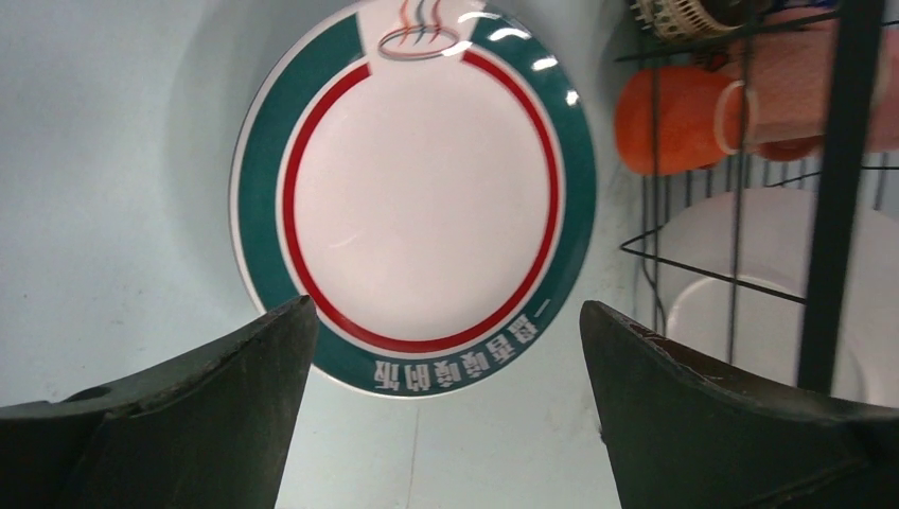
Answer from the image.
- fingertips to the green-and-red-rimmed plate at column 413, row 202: 9.6 cm.
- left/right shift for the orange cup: 12.6 cm right.
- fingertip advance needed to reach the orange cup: 13.2 cm.
